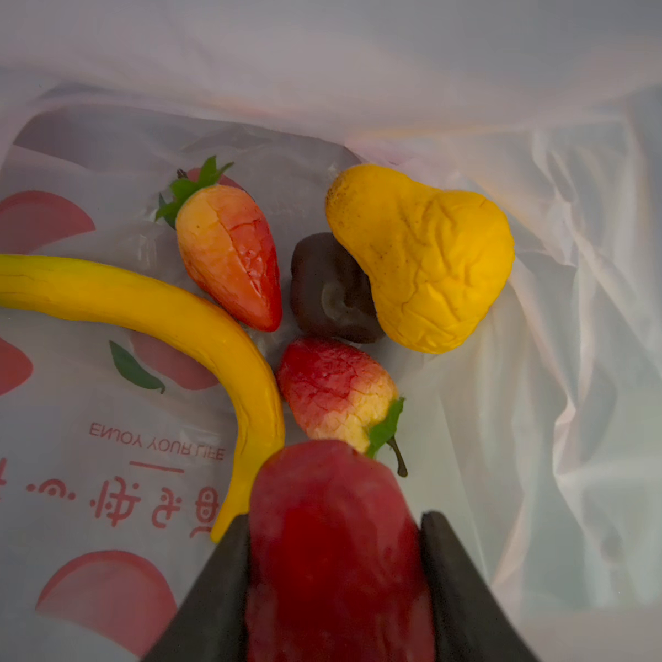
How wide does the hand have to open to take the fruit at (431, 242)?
2.7 in, roughly.

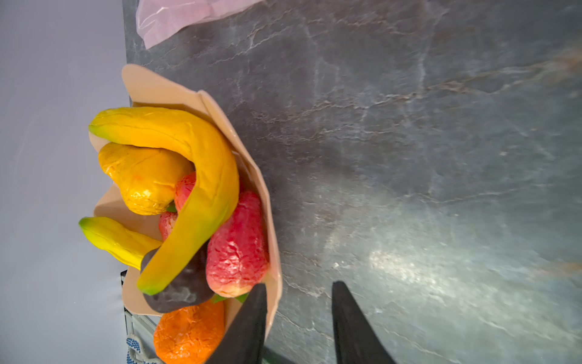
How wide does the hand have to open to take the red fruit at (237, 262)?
1.4 in, roughly.

